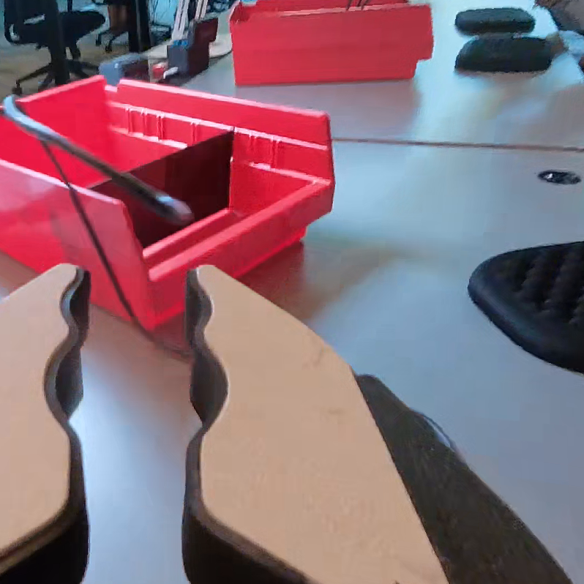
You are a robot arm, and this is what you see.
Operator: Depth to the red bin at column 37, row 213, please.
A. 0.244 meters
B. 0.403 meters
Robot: B
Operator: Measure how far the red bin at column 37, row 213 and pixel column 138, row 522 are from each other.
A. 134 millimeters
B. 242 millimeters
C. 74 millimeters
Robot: B
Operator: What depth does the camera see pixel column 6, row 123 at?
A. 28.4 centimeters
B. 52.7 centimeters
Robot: B
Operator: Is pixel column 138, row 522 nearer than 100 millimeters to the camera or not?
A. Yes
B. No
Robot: B
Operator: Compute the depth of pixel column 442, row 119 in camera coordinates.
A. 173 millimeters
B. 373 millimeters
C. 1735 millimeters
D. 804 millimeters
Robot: D
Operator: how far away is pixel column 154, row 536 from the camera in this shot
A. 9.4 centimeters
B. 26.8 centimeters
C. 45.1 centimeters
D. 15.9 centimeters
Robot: B
